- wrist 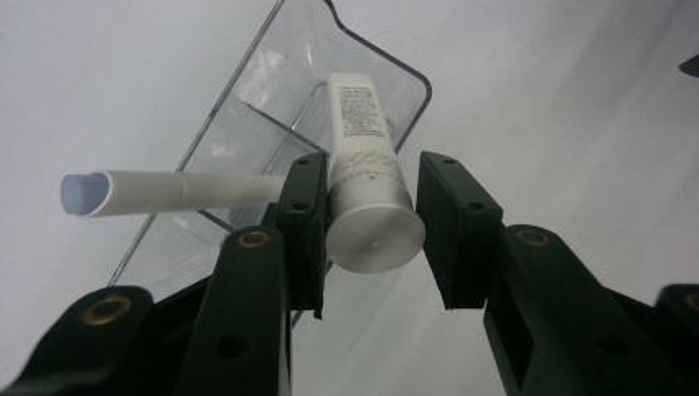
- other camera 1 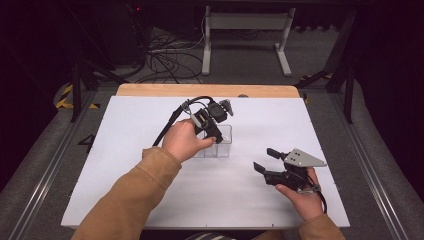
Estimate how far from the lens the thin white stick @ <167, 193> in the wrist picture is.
107 mm

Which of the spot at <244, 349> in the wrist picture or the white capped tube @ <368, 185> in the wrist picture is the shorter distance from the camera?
the spot at <244, 349> in the wrist picture

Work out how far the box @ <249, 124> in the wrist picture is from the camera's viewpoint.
222 mm

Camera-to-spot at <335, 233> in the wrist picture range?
97 mm

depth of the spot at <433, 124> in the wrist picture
220 mm

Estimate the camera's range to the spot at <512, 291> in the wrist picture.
69 mm

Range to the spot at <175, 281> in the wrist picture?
226 mm

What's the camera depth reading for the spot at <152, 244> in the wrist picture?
225 mm

